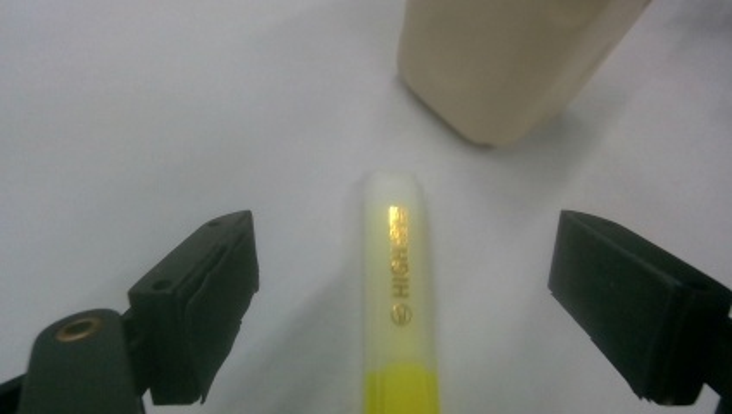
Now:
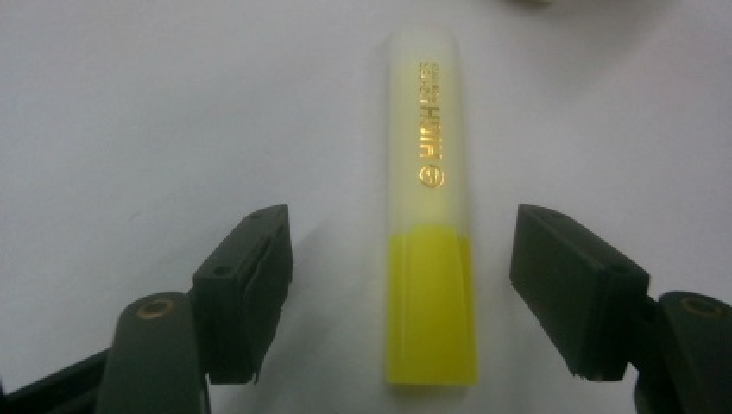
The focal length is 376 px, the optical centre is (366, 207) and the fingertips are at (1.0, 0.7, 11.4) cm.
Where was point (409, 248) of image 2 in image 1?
[383, 381]
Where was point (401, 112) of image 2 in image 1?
[375, 253]
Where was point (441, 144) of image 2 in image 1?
[409, 283]
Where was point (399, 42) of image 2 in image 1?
[372, 188]
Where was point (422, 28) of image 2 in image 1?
[391, 174]
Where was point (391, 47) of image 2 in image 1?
[365, 190]
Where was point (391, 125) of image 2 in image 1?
[366, 263]
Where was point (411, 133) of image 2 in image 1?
[384, 272]
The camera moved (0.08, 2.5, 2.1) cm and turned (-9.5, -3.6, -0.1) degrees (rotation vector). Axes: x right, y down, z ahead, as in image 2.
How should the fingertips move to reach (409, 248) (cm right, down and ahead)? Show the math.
In image 1: (383, 381)
Lens distortion: small
With the camera's turn undone = (383, 381) rotated by (9.5, 3.6, 0.1) degrees = (405, 311)
Disparity in y = 311 − 248 = 63 px
Pixels from centre = 311 − 207 = 104 px
Depth = (focal length × move down − pixels from centre × move ahead) ÷ disparity = (376 × 2.5 − 104 × 2.1) ÷ 63 = (940 − 218.4) ÷ 63 = 721.6 ÷ 63 = 11.5 cm
Right of the camera = (x − centre x) × depth ÷ focal length = (409 − 366) × 11.5 ÷ 376 = 1.3 cm
Down from the camera = (y − centre y) × depth ÷ focal length = (248 − 207) × 11.5 ÷ 376 = 1.3 cm
Offset = (right, down, depth) − fingertips = (1.3, 1.3, 11.5) − (1.0, 0.7, 11.4) = (0.3, 0.6, 0.1) cm
If I closed now, would that point be between the fingertips? yes
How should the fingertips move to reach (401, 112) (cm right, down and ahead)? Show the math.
In image 1: (375, 253)
Lens distortion: small
With the camera's turn undone = (375, 253) rotated by (9.5, 3.6, 0.1) degrees = (399, 190)
Disparity in y = 190 − 112 = 78 px
Pixels from centre = 190 − 207 = -17 px
Depth = (focal length × move down − pixels from centre × move ahead) ÷ disparity = (376 × 2.5 − (-17) × 2.1) ÷ 78 = (940 − (-35.7)) ÷ 78 = 975.7 ÷ 78 = 12.5 cm
Right of the camera = (x − centre x) × depth ÷ focal length = (401 − 366) × 12.5 ÷ 376 = 1.2 cm
Down from the camera = (y − centre y) × depth ÷ focal length = (112 − 207) × 12.5 ÷ 376 = -3.2 cm
Offset = (right, down, depth) − fingertips = (1.2, -3.2, 12.5) − (1.0, 0.7, 11.4) = (0.2, -3.9, 1.1) cm
If I closed now, would that point be between the fingertips? no
